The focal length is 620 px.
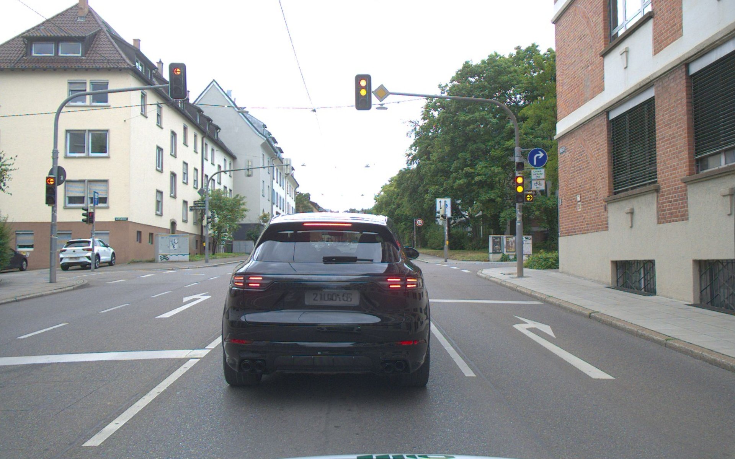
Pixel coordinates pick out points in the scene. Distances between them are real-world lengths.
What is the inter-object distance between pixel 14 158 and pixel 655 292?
36.3 metres

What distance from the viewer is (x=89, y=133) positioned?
1456 inches

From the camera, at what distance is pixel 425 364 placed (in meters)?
5.41

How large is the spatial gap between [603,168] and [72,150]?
32.9m

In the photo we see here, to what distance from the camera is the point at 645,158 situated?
14444 mm

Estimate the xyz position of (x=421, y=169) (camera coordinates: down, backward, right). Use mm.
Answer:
(-4705, -54097, 4175)

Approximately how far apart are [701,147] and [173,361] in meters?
10.5

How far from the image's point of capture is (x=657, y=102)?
13515mm

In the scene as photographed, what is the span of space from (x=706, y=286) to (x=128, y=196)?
108ft

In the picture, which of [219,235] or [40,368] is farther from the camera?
[219,235]

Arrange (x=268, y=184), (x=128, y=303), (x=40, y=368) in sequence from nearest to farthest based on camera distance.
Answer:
(x=40, y=368) → (x=128, y=303) → (x=268, y=184)

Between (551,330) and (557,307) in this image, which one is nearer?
(551,330)

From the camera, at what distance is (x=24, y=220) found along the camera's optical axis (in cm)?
3662

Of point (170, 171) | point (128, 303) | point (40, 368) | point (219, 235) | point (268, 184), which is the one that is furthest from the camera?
point (268, 184)

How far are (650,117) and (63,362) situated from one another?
12.9 meters

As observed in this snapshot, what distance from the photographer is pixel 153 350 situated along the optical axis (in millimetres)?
7891

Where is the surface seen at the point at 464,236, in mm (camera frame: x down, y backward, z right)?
(1065, -61752, 9065)

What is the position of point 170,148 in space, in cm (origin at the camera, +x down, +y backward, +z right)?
(-538, -4510, -1477)

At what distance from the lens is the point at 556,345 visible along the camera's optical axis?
27.5 feet

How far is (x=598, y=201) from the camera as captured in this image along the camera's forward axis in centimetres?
1691

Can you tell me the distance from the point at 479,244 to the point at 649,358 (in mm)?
43904

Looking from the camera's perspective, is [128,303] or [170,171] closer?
[128,303]

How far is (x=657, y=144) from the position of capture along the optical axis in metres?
13.8
